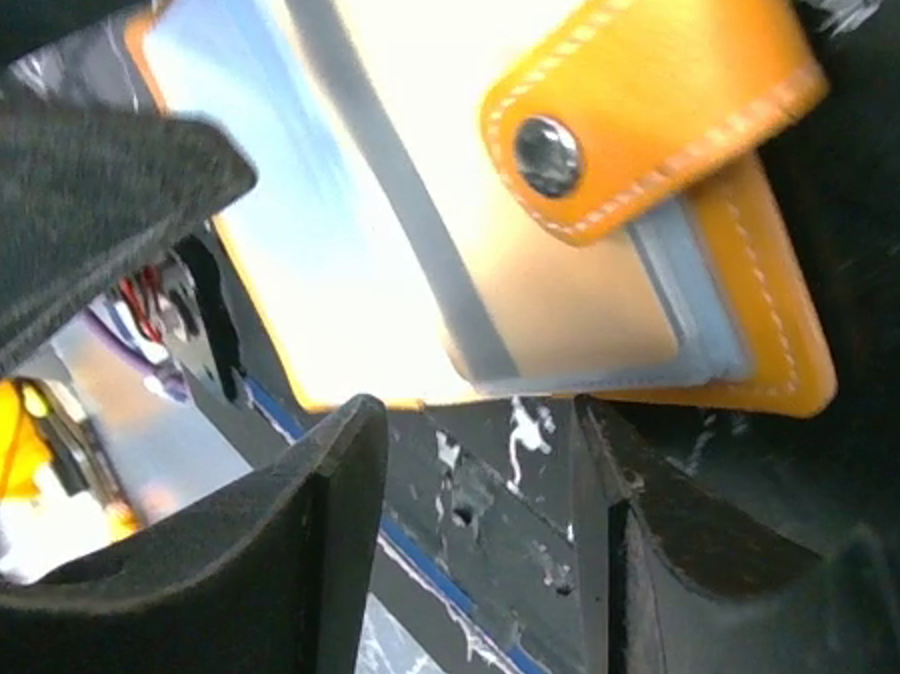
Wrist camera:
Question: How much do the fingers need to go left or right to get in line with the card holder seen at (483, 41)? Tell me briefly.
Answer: About 4 millimeters to the right.

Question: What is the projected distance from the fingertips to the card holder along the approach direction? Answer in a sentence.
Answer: I'd say 16 millimeters.

